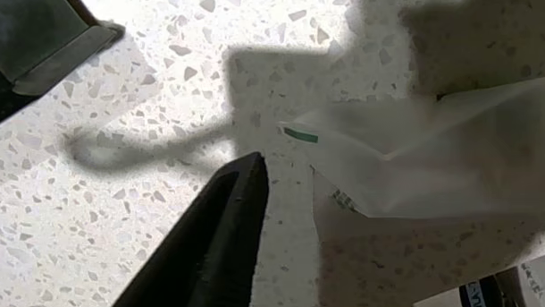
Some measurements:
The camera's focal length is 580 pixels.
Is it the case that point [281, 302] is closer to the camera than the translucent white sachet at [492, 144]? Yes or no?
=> No.
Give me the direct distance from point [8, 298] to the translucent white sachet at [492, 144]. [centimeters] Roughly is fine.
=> 20
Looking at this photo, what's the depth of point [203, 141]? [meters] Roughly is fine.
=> 0.19
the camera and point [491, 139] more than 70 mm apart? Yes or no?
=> Yes.
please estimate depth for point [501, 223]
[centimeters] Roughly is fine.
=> 17
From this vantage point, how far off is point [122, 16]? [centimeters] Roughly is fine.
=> 18
